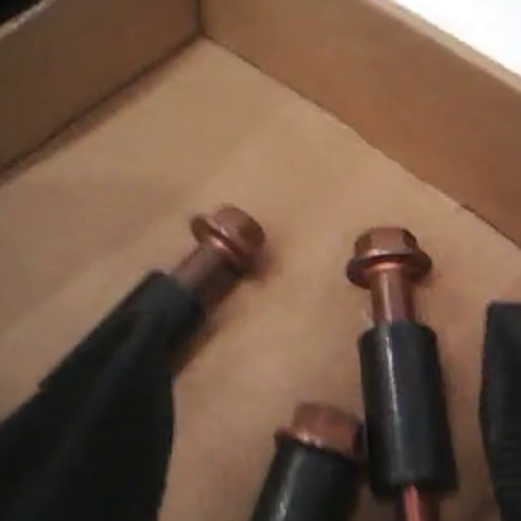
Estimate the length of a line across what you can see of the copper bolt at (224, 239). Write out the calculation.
True span ≈ 2.3 cm
Opposite edges: (187, 285), (246, 214)
Apparent span = √((246 - 187)² + (285 - 214)²) = 92 px
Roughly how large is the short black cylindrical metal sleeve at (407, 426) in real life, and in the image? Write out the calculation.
True span ≈ 3.3 cm
Opposite edges: (396, 321), (414, 486)
Apparent span = √((414 - 396)² + (486 - 321)²) = 166 px
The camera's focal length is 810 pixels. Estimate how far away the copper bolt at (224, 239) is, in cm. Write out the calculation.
Depth = focal length · true span / apparent span = 810 · 2.3 / 92 = 20.2 cm
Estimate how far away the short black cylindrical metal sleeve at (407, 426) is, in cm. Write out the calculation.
Depth = focal length · true span / apparent span = 810 · 3.3 / 166 = 16.1 cm
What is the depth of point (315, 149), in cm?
22.3
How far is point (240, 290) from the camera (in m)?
0.20
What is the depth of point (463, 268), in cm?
20.5
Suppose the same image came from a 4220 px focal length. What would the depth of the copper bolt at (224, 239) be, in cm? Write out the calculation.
Depth = focal length · true span / apparent span = 4220 · 2.3 / 92 = 105.5 cm
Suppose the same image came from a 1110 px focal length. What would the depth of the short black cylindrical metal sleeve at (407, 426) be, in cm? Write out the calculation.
Depth = focal length · true span / apparent span = 1110 · 3.3 / 166 = 22.1 cm
